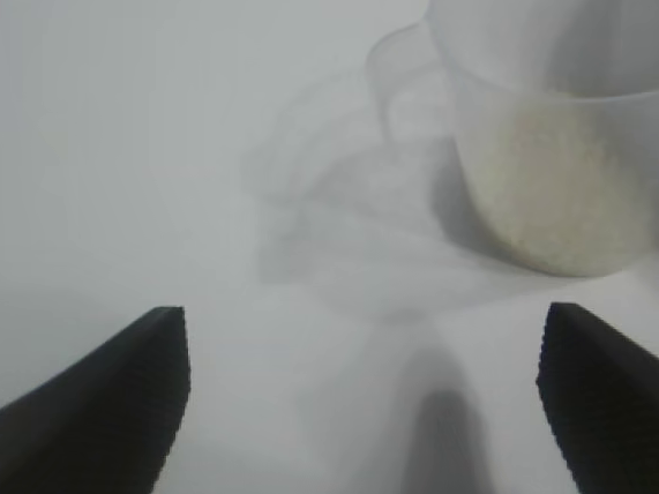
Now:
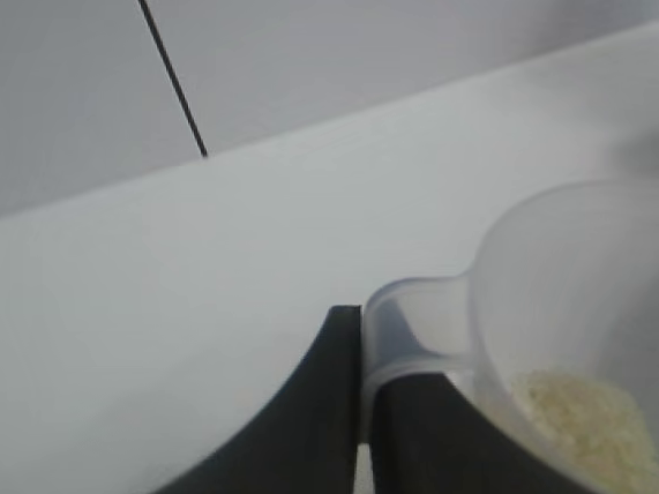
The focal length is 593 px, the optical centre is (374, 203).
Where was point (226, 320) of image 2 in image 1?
[219, 33]
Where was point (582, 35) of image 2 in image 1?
out of view
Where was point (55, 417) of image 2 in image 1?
[76, 113]
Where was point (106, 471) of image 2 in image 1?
[123, 145]
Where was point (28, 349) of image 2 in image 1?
[47, 67]
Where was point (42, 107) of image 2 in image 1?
out of view
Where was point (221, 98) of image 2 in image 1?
out of view
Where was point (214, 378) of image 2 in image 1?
[209, 76]
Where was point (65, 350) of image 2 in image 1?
[78, 65]
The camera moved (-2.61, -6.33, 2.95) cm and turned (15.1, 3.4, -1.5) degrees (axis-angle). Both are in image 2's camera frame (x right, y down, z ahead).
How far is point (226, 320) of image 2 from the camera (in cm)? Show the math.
Same point in image 1: (219, 33)
Lens distortion: small
With the camera's turn undone = (219, 33) rotated by (-15.1, -3.4, 1.5) degrees = (190, 188)
Shift in y = 188 - 320 = -132 px
Pixels from centre = 188 - 203 = -15 px
Depth = (focal length * move down - pixels from centre * move ahead) / shift = (593 * (-6.33) - (-15) * 2.95) / (-132) = (-3753.69 - (-44.25)) / (-132) = -3709.44 / (-132) = 28.1 cm
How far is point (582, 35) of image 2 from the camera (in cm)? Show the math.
Same point in image 1: out of view, so can't triangulate
Depth ~ 42.5 cm
